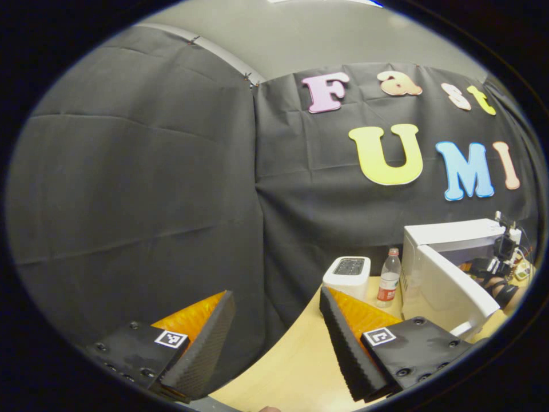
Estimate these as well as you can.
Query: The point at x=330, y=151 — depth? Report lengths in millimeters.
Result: 816 mm
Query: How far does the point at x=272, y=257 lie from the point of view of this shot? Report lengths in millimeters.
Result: 950 mm
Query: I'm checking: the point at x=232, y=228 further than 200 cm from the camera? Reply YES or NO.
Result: NO
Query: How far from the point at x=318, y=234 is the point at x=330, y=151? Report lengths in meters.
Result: 0.451 m
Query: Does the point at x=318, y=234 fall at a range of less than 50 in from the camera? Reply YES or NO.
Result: YES
